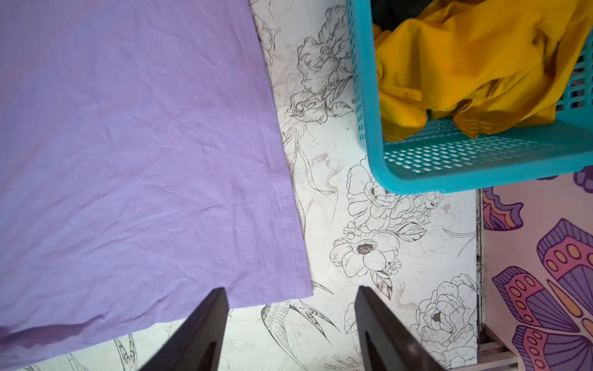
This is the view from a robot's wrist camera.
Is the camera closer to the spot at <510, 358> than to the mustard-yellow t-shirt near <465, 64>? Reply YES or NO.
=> NO.
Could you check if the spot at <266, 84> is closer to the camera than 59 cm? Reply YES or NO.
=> YES.
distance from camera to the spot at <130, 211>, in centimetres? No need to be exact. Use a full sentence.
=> The depth of the spot at <130, 211> is 26 cm.
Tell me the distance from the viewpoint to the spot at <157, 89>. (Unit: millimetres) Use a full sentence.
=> From where the picture was taken, the spot at <157, 89> is about 249 mm away.
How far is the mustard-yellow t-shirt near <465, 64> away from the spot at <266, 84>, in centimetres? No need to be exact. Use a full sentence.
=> The segment joining the mustard-yellow t-shirt near <465, 64> and the spot at <266, 84> has a length of 20 cm.
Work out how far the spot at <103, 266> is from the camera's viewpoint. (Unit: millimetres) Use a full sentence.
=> Looking through the camera, the spot at <103, 266> is about 261 mm away.
